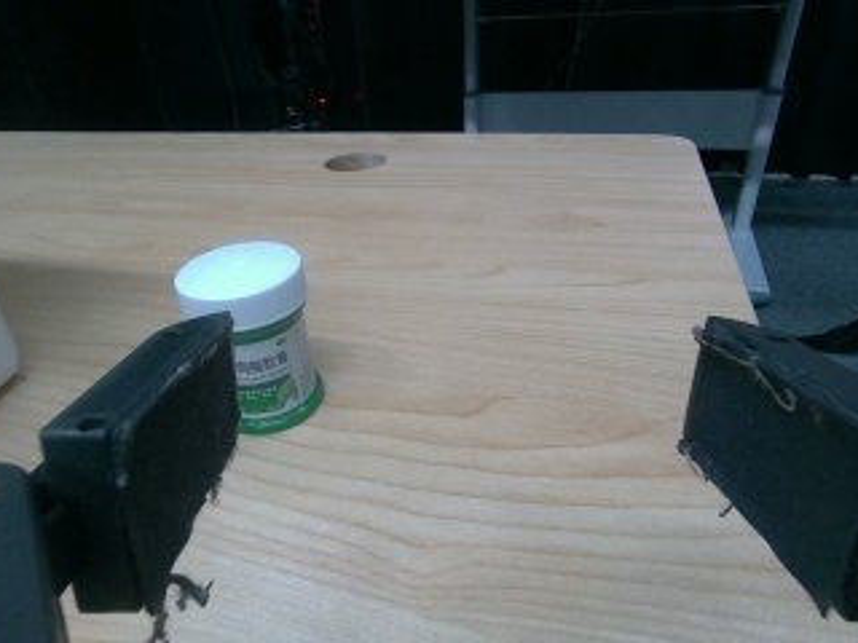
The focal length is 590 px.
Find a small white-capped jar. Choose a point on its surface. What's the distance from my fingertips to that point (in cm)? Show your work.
Where the fingertips would meet: pixel (450, 355), depth ≈ 11.2 cm
Small white-capped jar: pixel (250, 333), depth ≈ 17.8 cm
Forward = object depth - fingertip depth = 17.8 - 11.2 = 6.6 cm
Right of the fingertips ≈ -5.6 cm
Down from the fingertips ≈ -0.3 cm
Distance = sqrt(forward^2 + right^2 + down^2) = sqrt(6.6^2 + (-5.6)^2 + (-0.3)^2) = 8.7 cm
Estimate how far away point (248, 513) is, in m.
0.170
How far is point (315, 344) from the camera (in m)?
0.244
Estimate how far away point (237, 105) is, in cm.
215.2
